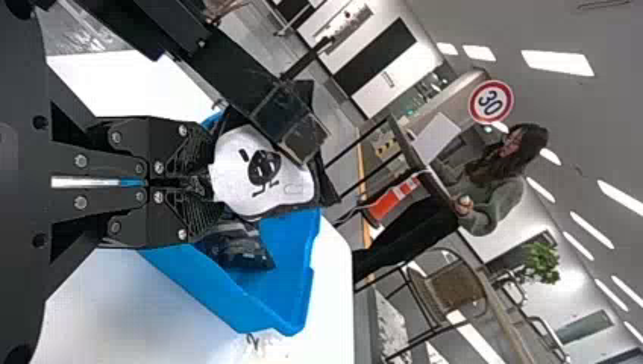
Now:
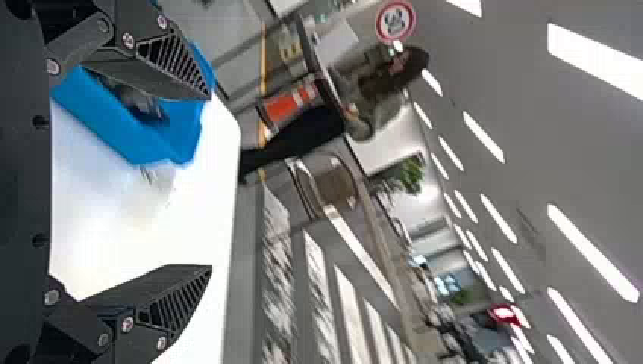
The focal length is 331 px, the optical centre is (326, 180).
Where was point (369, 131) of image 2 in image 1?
[488, 222]
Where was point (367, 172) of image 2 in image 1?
[485, 259]
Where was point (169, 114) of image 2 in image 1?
[276, 257]
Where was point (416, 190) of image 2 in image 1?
[553, 278]
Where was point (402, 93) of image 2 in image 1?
[520, 174]
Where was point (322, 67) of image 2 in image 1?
[424, 162]
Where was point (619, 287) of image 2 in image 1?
out of view
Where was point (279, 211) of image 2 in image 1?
[395, 319]
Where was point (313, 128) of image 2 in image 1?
[422, 226]
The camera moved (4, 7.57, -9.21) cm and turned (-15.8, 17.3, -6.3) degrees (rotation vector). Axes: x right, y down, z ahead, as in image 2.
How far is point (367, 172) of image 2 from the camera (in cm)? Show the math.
In image 1: (485, 259)
Lens distortion: small
With the camera's turn undone = (485, 259) rotated by (15.8, -17.3, 6.3) degrees = (368, 173)
Shift in x = 368 - 367 = 1 px, too small to triangulate
Depth by eye ~ 723.2 cm
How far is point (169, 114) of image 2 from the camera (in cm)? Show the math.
In image 1: (276, 257)
Lens distortion: small
With the camera's turn undone = (276, 257) rotated by (15.8, -17.3, 6.3) degrees = (164, 155)
Shift in y = 155 - 114 = 41 px
Pixels from centre = 155 - 180 = -25 px
Depth = (focal length * move down - pixels from centre * move ahead) / shift = (331 * 7.57 - (-25) * (-9.21)) / 41 = (2505.67 - 230.25) / 41 = 2275.42 / 41 = 55.5 cm
